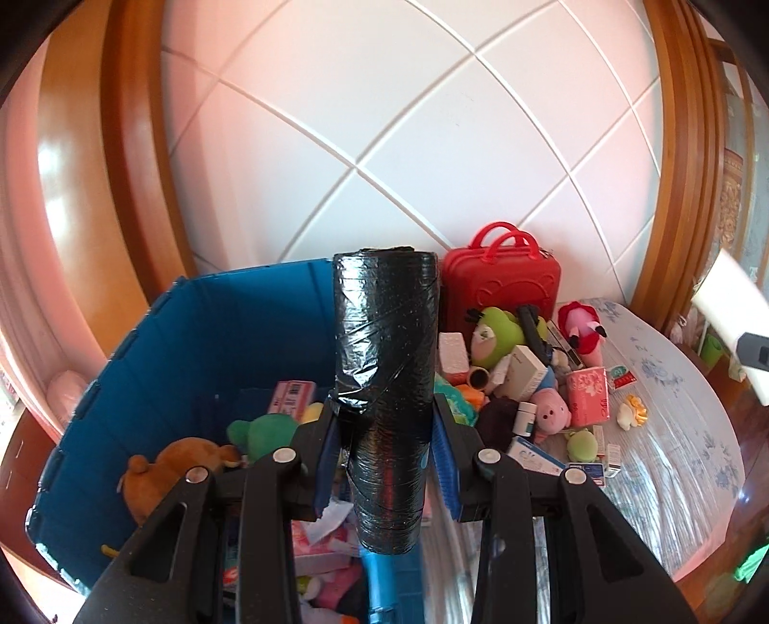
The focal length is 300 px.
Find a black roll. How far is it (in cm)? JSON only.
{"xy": [387, 384], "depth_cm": 9.7}
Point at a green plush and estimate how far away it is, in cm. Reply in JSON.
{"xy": [262, 432], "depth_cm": 36.4}
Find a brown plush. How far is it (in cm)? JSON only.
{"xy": [167, 465], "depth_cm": 28.2}
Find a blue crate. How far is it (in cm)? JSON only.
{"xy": [192, 331], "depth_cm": 49.0}
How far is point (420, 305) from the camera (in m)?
0.094
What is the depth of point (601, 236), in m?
0.763
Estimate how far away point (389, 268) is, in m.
0.089
